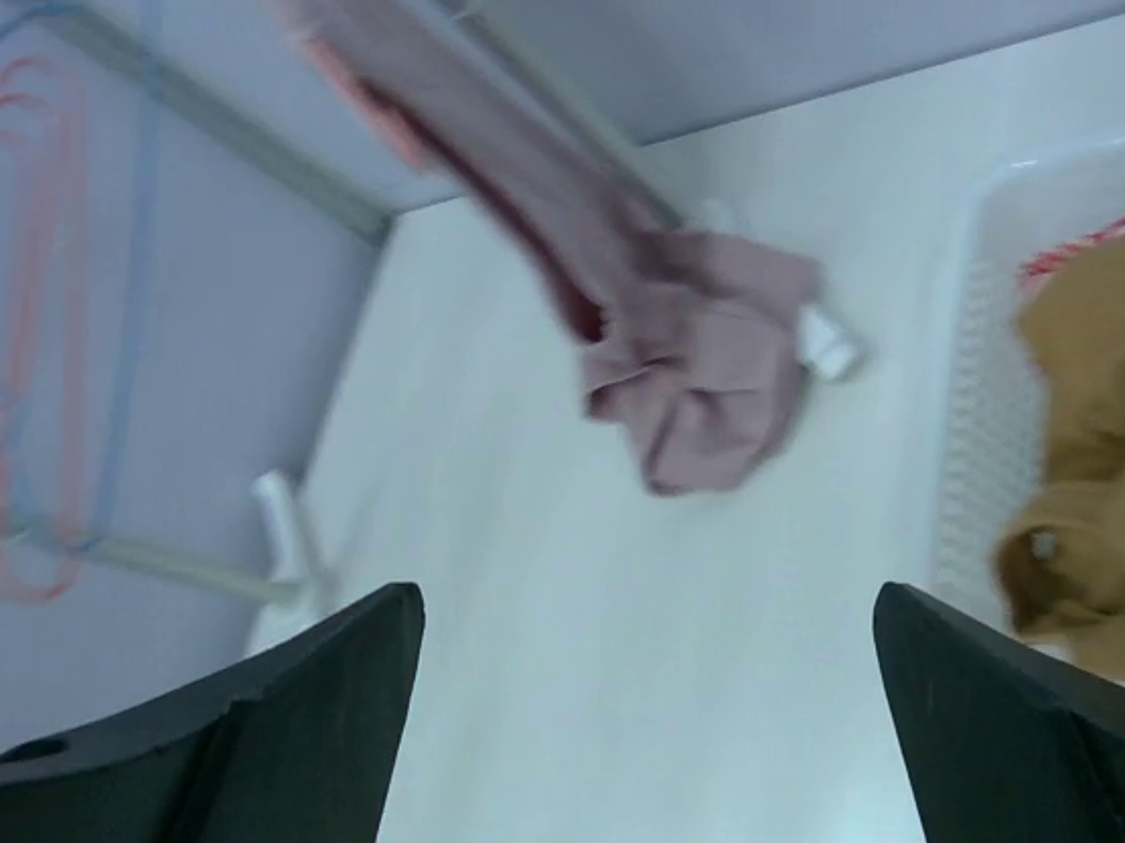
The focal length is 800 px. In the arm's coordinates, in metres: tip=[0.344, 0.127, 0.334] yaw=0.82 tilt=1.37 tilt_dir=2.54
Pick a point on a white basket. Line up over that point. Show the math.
White basket: pixel (1038, 203)
Where the gripper would land: (1034, 768)
Gap right in the image ≈ 0.073 m
Gap up in the image ≈ 0.249 m
Image right, in the arm's axes = (cos(yaw), sin(yaw)) = (cos(0.82), sin(0.82)) = (0.682, 0.731)
Image up, in the arm's axes = (-sin(yaw), cos(yaw)) = (-0.731, 0.682)
Move = gap right × image right + gap up × image up = 0.073 × (0.682, 0.731) + 0.249 × (-0.731, 0.682) = (-0.132, 0.223) m
Goal = tip + move = (0.344, 0.127) + (-0.132, 0.223) = (0.212, 0.350) m
Length of the move = √((-0.132)² + 0.223²) = 0.259 m
Lined up before moving (within 0.02 m)? 0.259 ≥ 0.02, so no
